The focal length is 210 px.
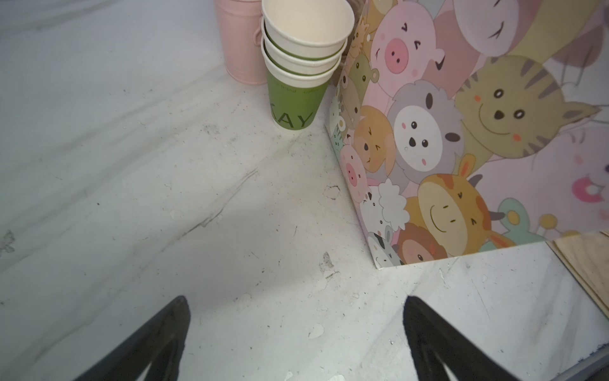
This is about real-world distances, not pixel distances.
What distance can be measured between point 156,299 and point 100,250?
8.3 centimetres

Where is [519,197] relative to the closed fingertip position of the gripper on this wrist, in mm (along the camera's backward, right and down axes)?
(-19, 118, -46)

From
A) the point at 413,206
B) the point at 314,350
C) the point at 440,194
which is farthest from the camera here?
the point at 314,350

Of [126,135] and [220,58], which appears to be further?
[220,58]

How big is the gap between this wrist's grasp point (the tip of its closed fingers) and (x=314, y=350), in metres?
0.17

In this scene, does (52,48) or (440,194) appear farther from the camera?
(52,48)

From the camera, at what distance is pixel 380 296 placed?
25.2cm

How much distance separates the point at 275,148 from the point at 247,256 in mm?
143

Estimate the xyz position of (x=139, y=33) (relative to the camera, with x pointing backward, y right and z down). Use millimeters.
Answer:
(-360, -268, -242)

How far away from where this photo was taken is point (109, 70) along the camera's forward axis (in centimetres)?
32.5

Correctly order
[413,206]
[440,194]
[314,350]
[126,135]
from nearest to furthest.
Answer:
[440,194], [413,206], [314,350], [126,135]

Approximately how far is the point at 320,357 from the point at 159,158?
294 millimetres

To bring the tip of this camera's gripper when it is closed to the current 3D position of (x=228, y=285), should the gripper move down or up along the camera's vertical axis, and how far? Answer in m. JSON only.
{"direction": "down", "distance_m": 0.051}

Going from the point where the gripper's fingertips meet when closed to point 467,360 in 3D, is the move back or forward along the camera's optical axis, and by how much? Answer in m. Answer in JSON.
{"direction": "back", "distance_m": 0.032}

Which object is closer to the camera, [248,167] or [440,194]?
[440,194]

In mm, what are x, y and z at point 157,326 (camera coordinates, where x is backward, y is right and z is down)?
(-75, -49, 46)

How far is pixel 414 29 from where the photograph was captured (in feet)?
0.50

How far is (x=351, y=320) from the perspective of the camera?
23.8cm

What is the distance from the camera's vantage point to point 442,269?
271 millimetres

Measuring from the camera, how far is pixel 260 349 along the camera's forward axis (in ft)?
0.72

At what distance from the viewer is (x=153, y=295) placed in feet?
0.74

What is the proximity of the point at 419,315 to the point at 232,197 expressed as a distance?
0.766ft

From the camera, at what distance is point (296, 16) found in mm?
228

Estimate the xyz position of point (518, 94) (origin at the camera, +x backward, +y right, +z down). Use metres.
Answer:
(-0.108, 0.111, -0.044)

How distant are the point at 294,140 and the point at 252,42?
0.13 m

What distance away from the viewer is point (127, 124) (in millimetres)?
295
